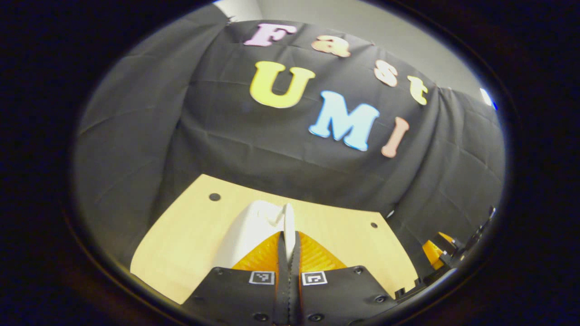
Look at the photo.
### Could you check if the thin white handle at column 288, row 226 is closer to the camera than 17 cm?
Yes.

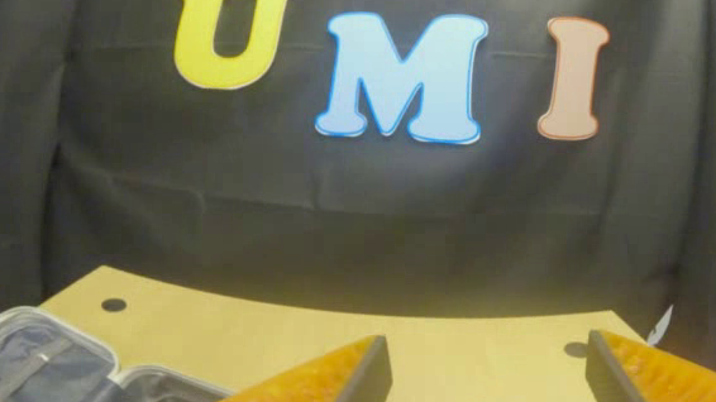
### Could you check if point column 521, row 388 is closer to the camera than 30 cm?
No.

